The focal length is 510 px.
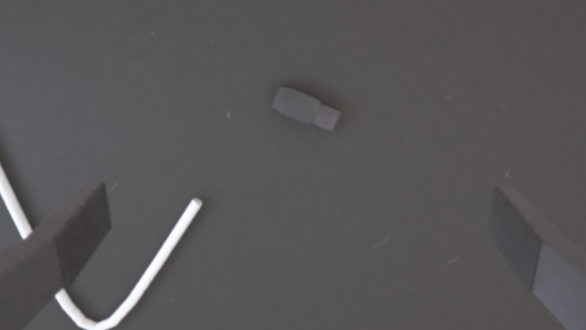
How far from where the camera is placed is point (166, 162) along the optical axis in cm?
28.9

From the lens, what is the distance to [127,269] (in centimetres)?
31.2

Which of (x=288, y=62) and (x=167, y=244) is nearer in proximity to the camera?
(x=288, y=62)

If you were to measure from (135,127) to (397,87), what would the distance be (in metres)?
0.144

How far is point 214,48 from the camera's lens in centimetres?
26.7

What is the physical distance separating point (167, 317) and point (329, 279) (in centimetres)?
10.4

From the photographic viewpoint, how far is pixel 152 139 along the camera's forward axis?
284mm

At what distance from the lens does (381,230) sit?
0.299m

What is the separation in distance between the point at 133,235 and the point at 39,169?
6.3 centimetres

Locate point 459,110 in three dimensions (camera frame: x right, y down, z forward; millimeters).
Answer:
(90, -29, 274)

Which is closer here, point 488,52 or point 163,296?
point 488,52

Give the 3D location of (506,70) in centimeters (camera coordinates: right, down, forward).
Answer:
(11.3, -5.0, 26.6)

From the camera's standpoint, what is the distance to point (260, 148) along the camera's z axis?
284mm

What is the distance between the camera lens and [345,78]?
0.270 metres

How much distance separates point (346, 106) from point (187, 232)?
118 millimetres

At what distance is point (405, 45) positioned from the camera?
0.864ft
